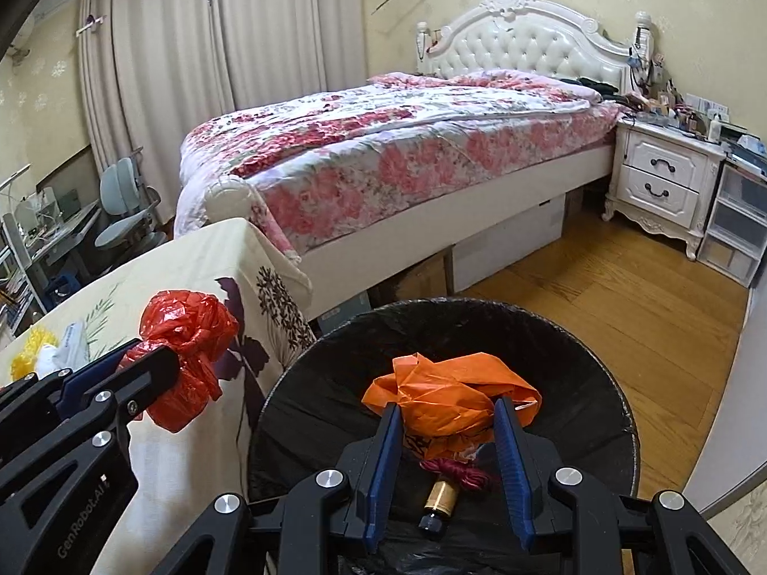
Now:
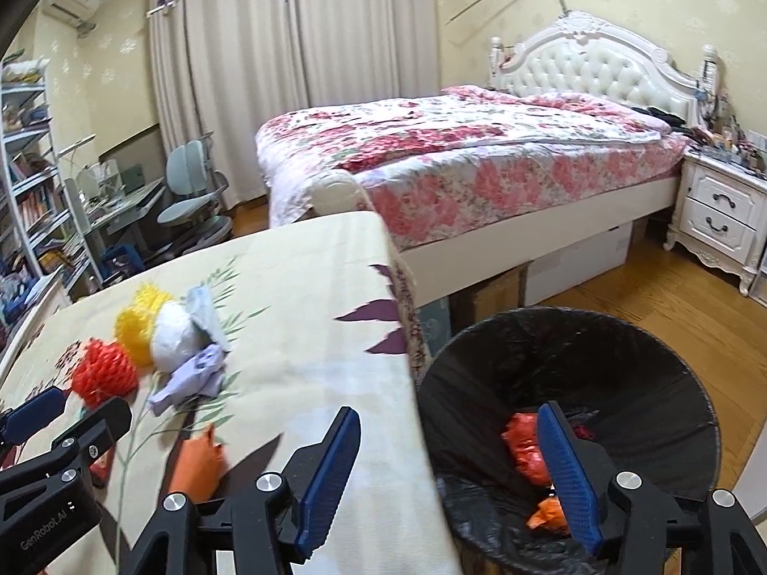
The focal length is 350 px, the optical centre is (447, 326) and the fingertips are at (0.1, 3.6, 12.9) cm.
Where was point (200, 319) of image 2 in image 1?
[62, 361]
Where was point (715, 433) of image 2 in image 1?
[632, 442]
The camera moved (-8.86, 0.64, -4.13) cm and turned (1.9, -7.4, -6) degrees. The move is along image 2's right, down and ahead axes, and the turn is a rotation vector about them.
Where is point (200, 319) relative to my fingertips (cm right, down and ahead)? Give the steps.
Match in image 1: (62, 361)
Lens distortion: too large to triangulate
Depth ≈ 21.4 cm
Right of the camera ≈ -18.5 cm
Down from the camera ≈ -0.5 cm
From the fingertips = (right, down, depth) - fingertips = (-18.5, -0.5, 21.4) - (0.1, 3.6, 12.9) = (-18.6, -4.1, 8.5) cm
Would closing now pinch that exact spot? no
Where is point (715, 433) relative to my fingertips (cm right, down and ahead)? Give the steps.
Match in image 1: (632, 442)
Lens distortion: too large to triangulate
Depth ≈ 21.9 cm
Right of the camera ≈ 22.6 cm
Down from the camera ≈ 9.0 cm
From the fingertips = (right, down, depth) - fingertips = (22.6, 9.0, 21.9) - (0.1, 3.6, 12.9) = (22.5, 5.4, 9.0) cm
Would closing now pinch that exact spot? no
